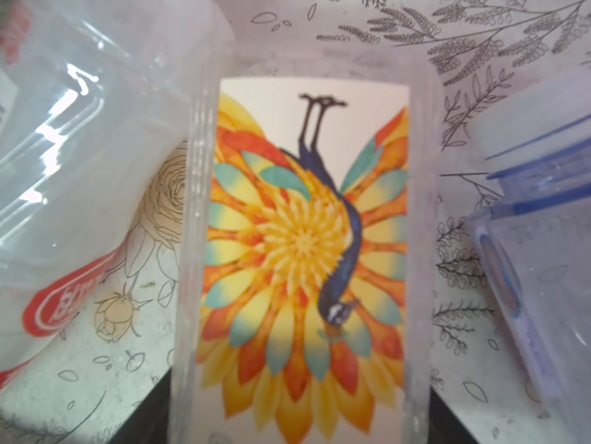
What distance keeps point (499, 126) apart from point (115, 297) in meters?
0.156

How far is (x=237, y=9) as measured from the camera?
0.129 meters

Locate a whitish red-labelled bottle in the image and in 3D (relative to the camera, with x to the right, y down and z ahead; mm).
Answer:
[28, 168], at (-70, -13, 78)

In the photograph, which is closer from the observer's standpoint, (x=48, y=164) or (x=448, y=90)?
(x=48, y=164)

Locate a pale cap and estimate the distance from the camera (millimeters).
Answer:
(545, 121), 83 millimeters

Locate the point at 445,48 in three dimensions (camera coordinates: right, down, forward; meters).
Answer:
(0.063, -0.068, 0.122)

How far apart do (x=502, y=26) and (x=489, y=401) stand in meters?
0.138

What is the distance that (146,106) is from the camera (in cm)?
8.4

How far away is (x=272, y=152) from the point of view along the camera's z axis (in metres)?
0.057

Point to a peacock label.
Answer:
[308,238]

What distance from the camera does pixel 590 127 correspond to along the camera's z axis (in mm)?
81

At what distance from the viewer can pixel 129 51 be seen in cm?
7.6

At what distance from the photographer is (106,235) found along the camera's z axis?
3.93 inches

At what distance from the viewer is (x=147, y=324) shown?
131 millimetres

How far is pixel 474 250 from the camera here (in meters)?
0.120

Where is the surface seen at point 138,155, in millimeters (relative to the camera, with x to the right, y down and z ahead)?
(-48, -19, 91)

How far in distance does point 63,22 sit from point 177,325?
10.5cm

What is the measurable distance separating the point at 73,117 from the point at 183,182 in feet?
0.178

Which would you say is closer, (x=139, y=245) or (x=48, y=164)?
(x=48, y=164)

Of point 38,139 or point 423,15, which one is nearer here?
point 38,139
